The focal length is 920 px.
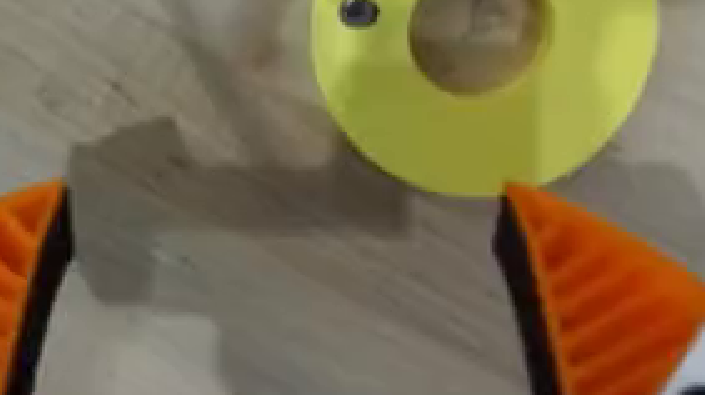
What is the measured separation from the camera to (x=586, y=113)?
24.6cm

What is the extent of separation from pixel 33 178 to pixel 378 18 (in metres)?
0.114

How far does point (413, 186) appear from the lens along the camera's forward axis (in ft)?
0.880

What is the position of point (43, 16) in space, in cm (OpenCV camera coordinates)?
(-8.9, -5.2, 25.5)

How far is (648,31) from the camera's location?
0.789 ft

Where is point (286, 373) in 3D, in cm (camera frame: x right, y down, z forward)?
(-2.1, 5.4, 28.3)

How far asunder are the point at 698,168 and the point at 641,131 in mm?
19

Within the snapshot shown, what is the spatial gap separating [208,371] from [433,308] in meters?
0.072

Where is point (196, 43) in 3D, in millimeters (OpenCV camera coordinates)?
(-45, -44, 257)

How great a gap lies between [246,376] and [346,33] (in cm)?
11.2

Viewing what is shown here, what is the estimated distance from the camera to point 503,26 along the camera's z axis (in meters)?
0.255

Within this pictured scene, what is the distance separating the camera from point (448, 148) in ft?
0.819

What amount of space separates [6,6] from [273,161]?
0.295 ft

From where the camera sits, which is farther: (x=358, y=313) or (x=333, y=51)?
(x=358, y=313)

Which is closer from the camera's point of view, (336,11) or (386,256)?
(336,11)

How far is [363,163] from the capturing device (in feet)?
0.874

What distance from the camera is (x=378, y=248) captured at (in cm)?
27.3

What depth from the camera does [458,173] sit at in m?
0.251

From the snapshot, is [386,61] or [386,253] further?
[386,253]

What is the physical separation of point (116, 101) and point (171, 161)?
24 millimetres

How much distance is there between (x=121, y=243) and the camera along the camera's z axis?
27.2 centimetres
